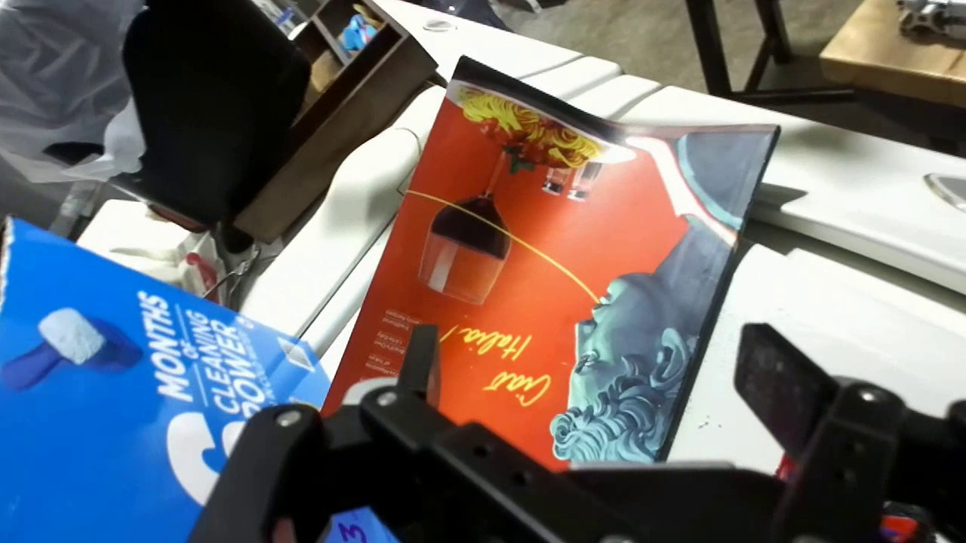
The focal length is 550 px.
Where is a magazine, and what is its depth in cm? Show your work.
Position in the image: (558, 255)
Edges: (397, 218), (712, 324)
Span in pixels = √((712 − 397)² + (324 − 218)²) = 332 px
Real span ≈ 21.9 cm
Depth = focal length × real span ÷ span in pixels = 550 × 21.9 ÷ 332 = 36.3 cm
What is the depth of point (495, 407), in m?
0.370
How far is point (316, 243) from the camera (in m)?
0.630
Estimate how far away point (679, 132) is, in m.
0.376
